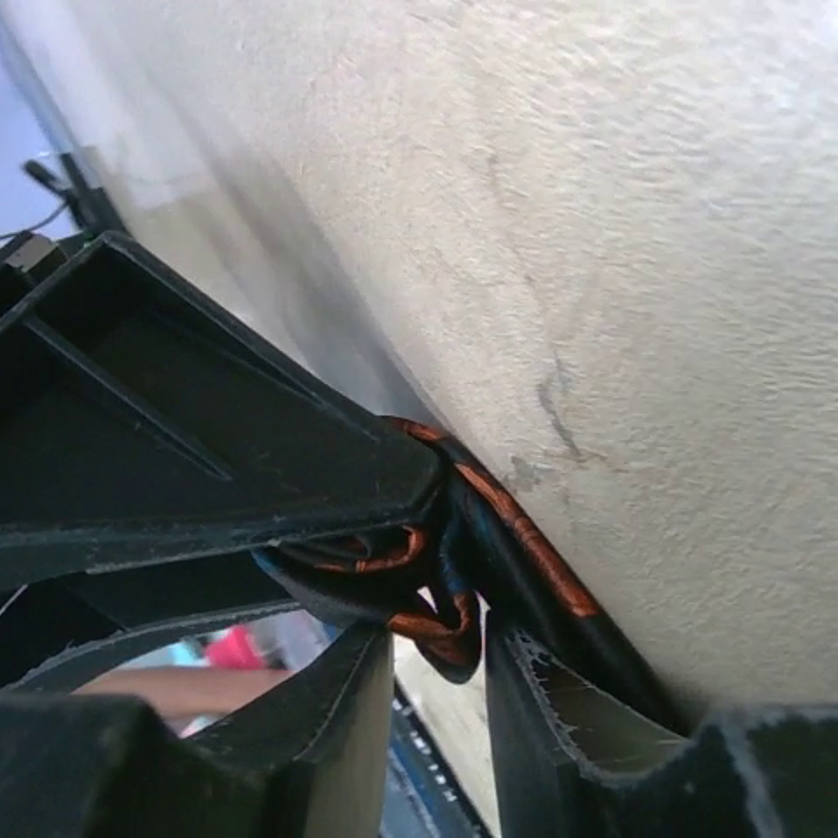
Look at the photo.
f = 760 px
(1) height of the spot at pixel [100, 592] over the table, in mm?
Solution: about 71 mm
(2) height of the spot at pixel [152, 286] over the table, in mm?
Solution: about 35 mm
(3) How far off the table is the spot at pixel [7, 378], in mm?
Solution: about 65 mm
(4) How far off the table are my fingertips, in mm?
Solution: about 17 mm
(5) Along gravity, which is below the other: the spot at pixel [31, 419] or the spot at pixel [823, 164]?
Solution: the spot at pixel [823, 164]
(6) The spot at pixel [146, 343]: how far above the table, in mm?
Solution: about 41 mm
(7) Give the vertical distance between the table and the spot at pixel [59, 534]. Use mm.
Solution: about 68 mm
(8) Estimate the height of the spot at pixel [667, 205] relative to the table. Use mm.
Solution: about 0 mm
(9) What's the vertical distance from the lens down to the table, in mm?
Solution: about 50 mm
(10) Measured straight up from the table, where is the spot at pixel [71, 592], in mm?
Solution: about 76 mm
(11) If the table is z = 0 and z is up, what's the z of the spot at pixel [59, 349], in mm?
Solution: about 55 mm
